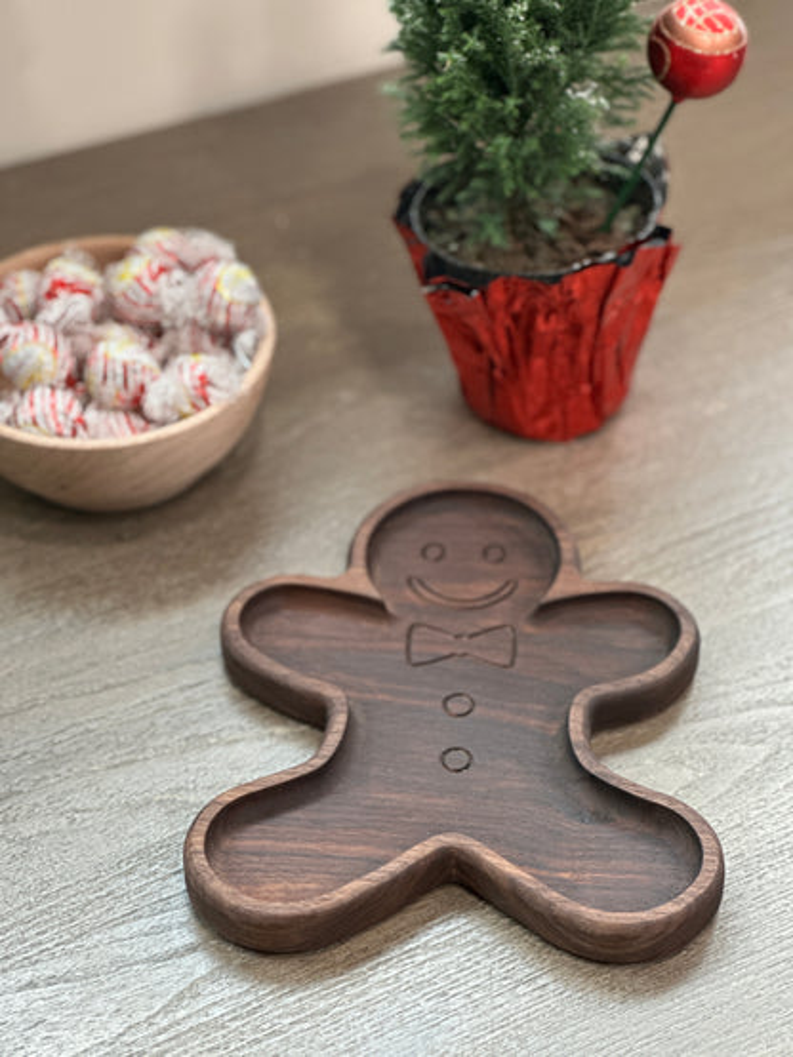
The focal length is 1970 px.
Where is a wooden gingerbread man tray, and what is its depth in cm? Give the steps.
Location: (456, 741)
Endpoints: (216, 798), (670, 703)
Size in the image = sqrt((670 - 216)**2 + (798 - 703)**2) = 464 px
Real size ~ 16.9 cm
Depth = focal length * real size / size in the image = 1970 * 16.9 / 464 = 71.8 cm
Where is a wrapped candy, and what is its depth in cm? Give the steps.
Location: (183, 246)
Endpoints: (136, 240), (235, 252)
Size in the image = sqrt((235 - 136)**2 + (252 - 240)**2) = 100 px
Real size ~ 4.2 cm
Depth = focal length * real size / size in the image = 1970 * 4.2 / 100 = 82.7 cm
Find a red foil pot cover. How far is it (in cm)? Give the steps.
Location: (546, 336)
Endpoints: (445, 338), (645, 332)
Size in the image = sqrt((645 - 445)**2 + (338 - 332)**2) = 200 px
Real size ~ 8.2 cm
Depth = focal length * real size / size in the image = 1970 * 8.2 / 200 = 80.8 cm
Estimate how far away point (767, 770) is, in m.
0.710
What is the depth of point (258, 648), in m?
0.750
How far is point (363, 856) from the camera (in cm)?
68.3
